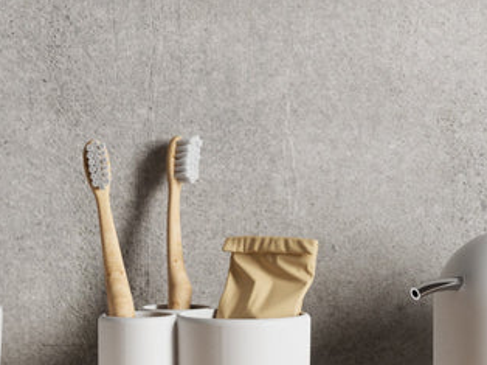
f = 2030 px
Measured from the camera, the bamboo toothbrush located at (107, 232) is 114.6 cm away.
